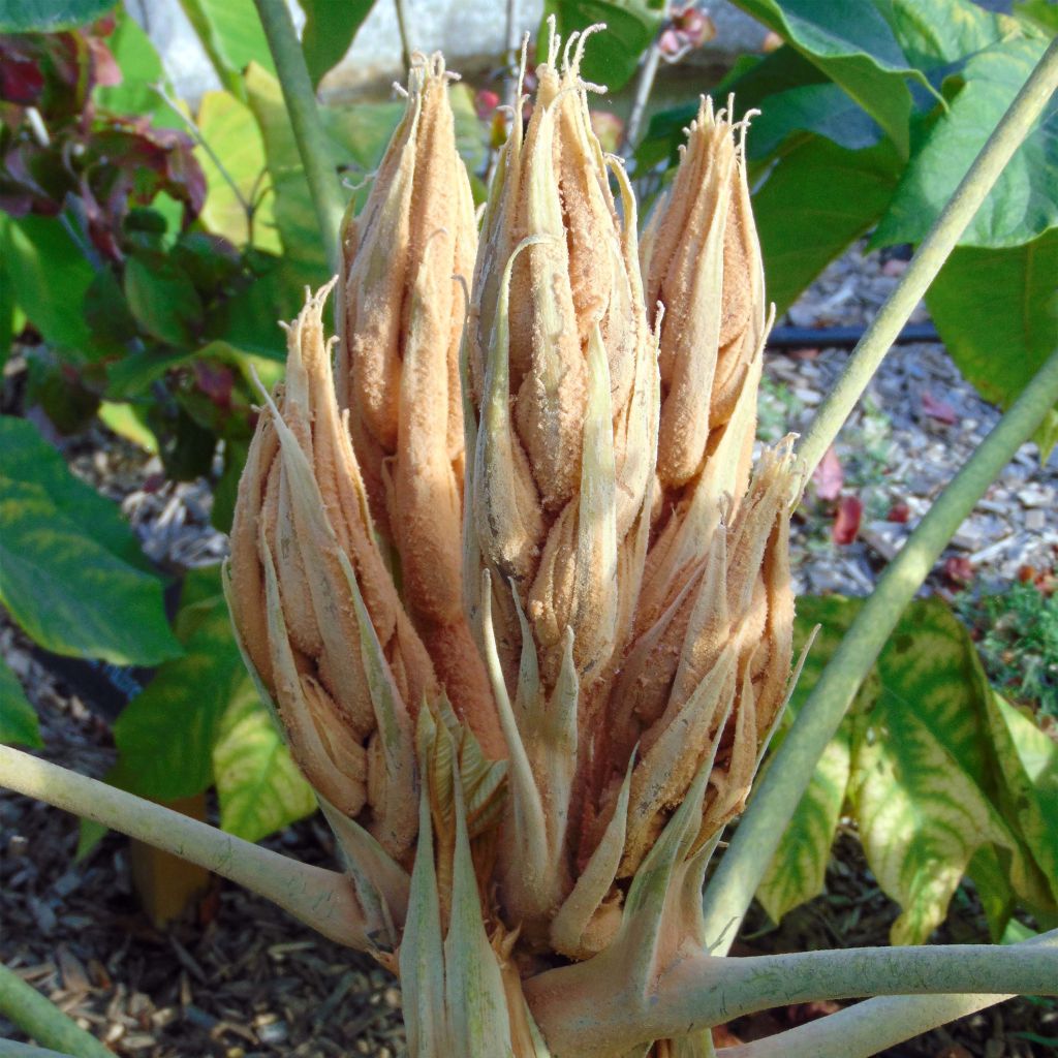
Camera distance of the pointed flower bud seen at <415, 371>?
The pointed flower bud seen at <415, 371> sits about 534 millimeters away.
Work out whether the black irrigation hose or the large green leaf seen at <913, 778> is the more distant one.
The black irrigation hose.
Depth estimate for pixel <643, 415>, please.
I'd say 486 millimeters.
